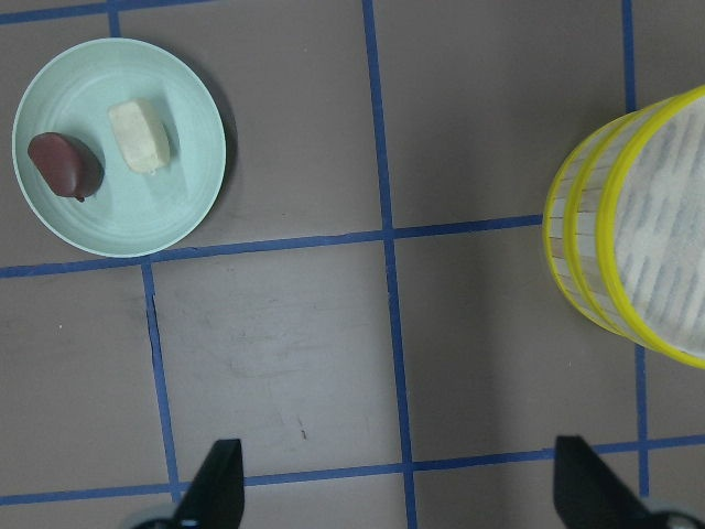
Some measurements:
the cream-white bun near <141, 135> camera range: 450 mm
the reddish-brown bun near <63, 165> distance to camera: 457 mm
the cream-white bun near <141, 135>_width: 45 mm
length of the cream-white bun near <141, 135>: 64 mm
